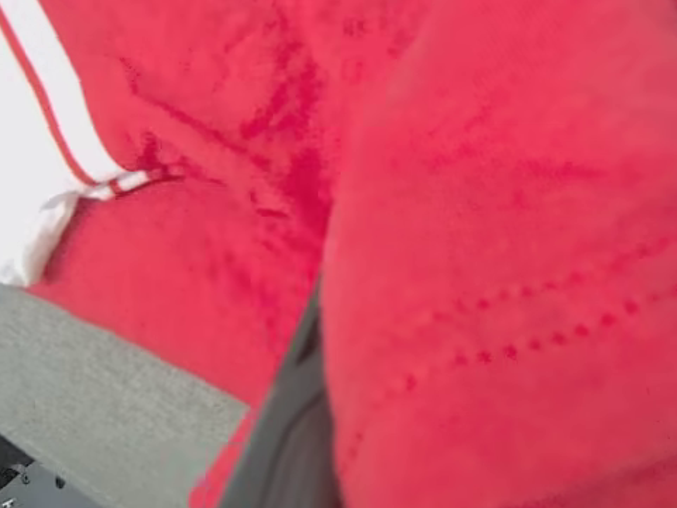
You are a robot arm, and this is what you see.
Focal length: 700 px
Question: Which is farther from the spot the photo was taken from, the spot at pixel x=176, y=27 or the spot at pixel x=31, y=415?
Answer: The spot at pixel x=31, y=415.

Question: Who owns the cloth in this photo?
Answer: I can't tell from the photo who owns the cloth.

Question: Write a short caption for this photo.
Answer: Close-up of red fabric at a gripper

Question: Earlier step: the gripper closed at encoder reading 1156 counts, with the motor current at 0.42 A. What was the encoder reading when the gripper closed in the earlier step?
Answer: The encoder reading was 1156 counts.

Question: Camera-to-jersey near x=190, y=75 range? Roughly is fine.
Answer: 19 centimeters.

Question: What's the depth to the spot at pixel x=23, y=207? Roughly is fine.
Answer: 22 centimeters.

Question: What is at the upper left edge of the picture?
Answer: White fabric with a thin stripe

